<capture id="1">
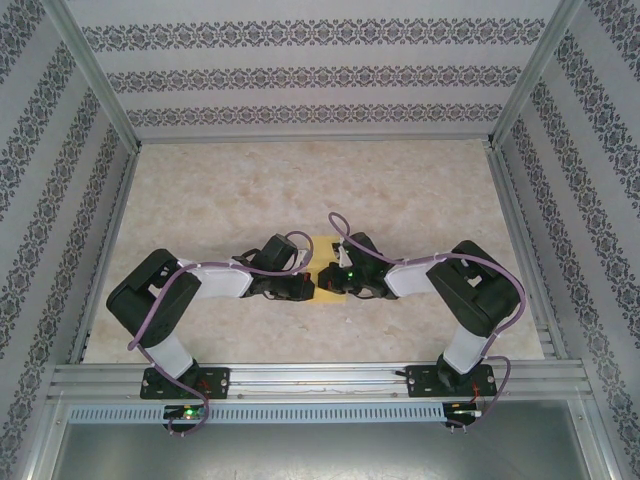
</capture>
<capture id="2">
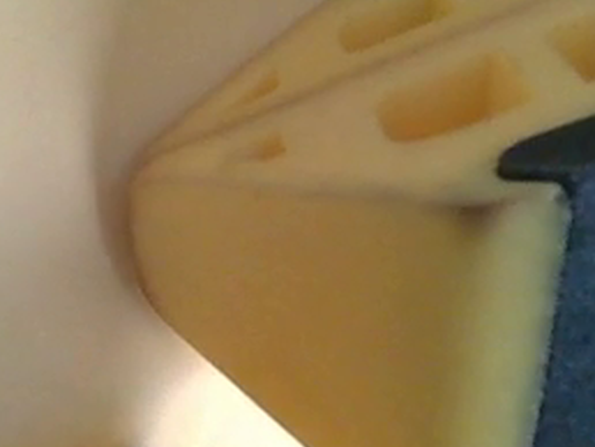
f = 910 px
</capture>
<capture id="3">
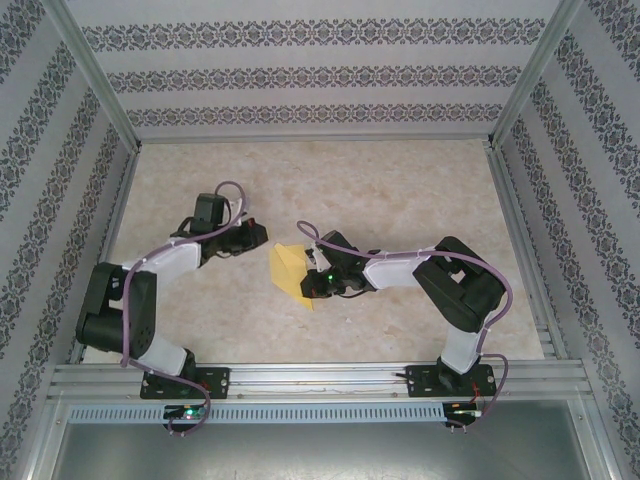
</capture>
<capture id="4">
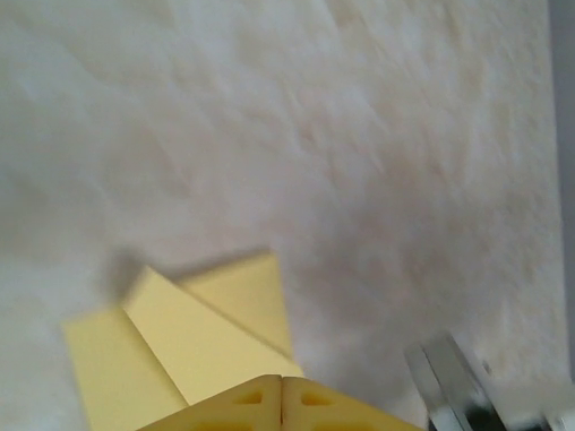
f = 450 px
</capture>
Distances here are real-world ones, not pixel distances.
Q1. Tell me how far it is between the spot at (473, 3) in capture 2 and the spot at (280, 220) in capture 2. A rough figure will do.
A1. ~3 centimetres.

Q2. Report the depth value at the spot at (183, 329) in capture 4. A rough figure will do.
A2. ~17 centimetres.

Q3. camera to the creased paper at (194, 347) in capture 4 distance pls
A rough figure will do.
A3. ~18 centimetres.

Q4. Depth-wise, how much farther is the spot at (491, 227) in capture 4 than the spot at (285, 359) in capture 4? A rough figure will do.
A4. ~21 centimetres.

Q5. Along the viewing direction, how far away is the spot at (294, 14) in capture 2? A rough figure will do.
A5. ~10 centimetres.

